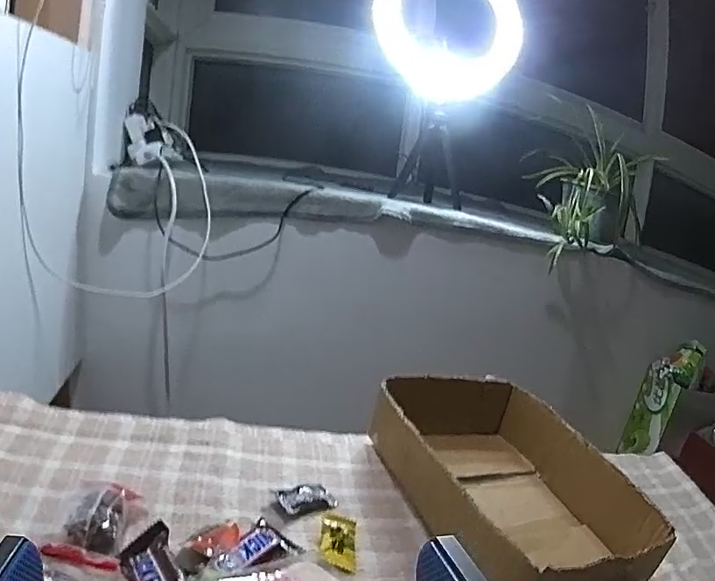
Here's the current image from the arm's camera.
> which is deeper point 103,466 or the potted plant seen at 585,191
potted plant seen at 585,191
> How far off is the yellow packet seen at 338,541 from whoever took this picture? (in centimetres)
33.3
> Could you estimate how far the empty cardboard box seen at 520,493 is from the camera? (in centimetres)
44.6
> depth check: point 492,200 vs point 641,399, which is farther
point 492,200
> By how much does the camera's distance to point 472,266 exceed its distance to point 268,449? (in centimetres)
45.1
> What depth does the camera see point 471,252 at? (in centimetres)
88.5
> At what distance from the camera does point 394,83 appear? (in centimetres)
153.3
